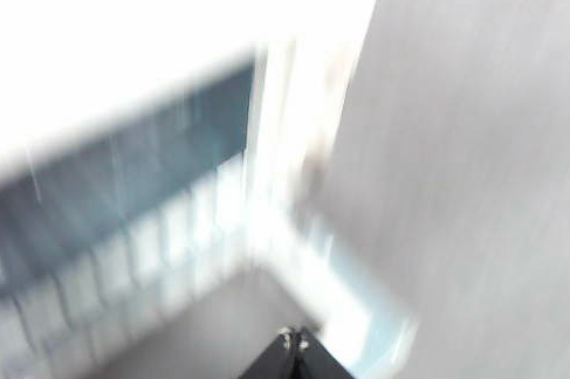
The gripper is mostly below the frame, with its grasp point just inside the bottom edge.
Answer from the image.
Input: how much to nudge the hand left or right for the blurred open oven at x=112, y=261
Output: Around 12.0 centimeters left.
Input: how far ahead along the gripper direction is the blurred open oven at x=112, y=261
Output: 21.2 centimeters in the pointing direction.
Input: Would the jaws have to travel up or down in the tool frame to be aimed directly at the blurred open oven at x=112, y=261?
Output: Shift down.
